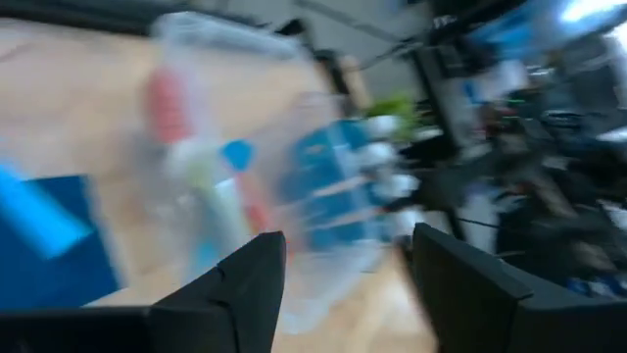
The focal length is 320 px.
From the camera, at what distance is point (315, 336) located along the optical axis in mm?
432

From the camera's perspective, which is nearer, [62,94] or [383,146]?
[62,94]

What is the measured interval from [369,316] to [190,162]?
16.54 inches

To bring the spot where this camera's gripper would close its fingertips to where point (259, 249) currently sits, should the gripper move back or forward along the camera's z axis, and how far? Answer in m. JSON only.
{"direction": "back", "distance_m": 0.025}

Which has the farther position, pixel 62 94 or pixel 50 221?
pixel 62 94

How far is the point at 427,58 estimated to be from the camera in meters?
1.04

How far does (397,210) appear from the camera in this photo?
0.45m

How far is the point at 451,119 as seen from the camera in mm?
988

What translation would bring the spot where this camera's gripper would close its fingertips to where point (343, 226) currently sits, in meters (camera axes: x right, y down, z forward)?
(0.025, 0.041, 0.304)

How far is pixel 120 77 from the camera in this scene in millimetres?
328

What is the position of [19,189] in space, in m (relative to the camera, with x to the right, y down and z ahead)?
(-0.217, 0.007, 0.230)

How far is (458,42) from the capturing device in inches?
41.39

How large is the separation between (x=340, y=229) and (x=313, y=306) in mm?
177

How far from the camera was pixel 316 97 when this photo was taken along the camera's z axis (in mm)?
387

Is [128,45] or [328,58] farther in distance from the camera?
[328,58]

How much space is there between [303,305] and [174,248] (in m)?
0.15

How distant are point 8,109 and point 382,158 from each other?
0.37 m

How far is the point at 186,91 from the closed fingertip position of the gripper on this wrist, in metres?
0.17

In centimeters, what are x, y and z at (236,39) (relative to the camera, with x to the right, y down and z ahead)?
(-7.3, -12.8, 28.8)

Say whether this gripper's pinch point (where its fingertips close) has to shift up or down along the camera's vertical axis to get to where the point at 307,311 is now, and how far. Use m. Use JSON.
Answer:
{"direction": "down", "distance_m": 0.081}

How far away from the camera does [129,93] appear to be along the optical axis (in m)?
0.33

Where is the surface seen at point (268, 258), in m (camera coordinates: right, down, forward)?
(-0.012, 0.020, 0.083)

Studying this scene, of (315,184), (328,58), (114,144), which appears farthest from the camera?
(328,58)

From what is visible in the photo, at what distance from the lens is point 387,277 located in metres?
0.63

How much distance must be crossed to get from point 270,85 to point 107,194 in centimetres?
30.0

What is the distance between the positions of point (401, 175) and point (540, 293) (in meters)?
0.41

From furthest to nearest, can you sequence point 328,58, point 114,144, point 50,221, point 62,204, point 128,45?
point 328,58 > point 128,45 > point 114,144 > point 62,204 > point 50,221
